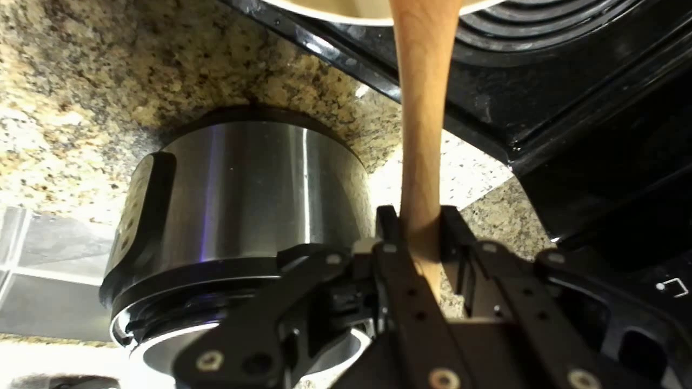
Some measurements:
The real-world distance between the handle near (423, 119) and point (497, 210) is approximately forty-two centimetres.
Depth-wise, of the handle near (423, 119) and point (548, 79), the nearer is the handle near (423, 119).
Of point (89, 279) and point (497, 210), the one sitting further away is point (89, 279).
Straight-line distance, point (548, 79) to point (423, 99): twenty-four centimetres.
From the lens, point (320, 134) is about thirty-seven centimetres away.
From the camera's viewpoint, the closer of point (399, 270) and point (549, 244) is point (399, 270).
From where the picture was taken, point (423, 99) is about fifteen centimetres away.
